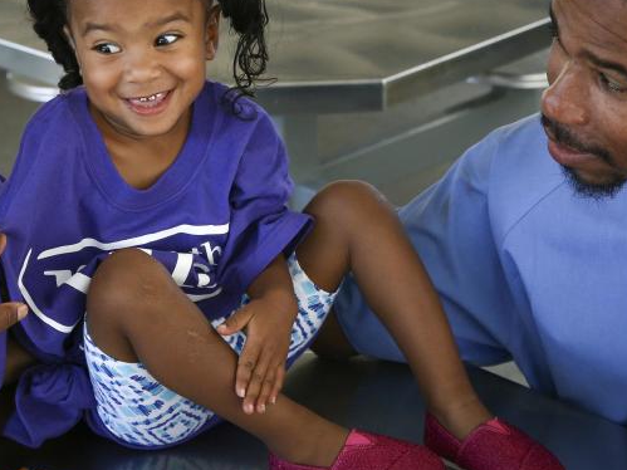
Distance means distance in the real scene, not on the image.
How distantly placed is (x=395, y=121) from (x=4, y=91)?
1.71 m

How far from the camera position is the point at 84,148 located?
1785 millimetres

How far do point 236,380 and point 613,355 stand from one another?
1.71ft

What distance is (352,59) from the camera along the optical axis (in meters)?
2.79

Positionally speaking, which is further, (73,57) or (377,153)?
(377,153)

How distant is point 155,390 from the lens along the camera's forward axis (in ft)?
5.40

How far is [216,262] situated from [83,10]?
0.42 metres

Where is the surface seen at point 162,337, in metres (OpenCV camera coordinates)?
(-0.19, 0.13, 1.58)

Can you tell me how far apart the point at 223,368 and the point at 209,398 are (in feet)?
0.15

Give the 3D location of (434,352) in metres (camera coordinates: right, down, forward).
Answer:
(0.17, 0.16, 1.78)

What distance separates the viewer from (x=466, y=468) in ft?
5.53

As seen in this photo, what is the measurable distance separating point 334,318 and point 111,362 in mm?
431

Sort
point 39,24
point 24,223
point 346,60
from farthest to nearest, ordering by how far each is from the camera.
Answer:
point 346,60 > point 39,24 > point 24,223

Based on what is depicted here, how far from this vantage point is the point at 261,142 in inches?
74.8

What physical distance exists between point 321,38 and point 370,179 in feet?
2.85

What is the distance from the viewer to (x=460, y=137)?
12.8 feet

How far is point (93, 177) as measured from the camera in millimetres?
1780

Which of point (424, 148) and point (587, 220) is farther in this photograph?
point (424, 148)

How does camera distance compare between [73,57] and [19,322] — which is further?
[73,57]

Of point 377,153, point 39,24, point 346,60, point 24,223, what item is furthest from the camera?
point 377,153

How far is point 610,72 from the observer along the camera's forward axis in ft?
5.01

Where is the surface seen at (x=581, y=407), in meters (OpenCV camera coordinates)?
(0.38, 0.24, 1.84)

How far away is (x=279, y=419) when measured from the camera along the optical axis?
162 cm
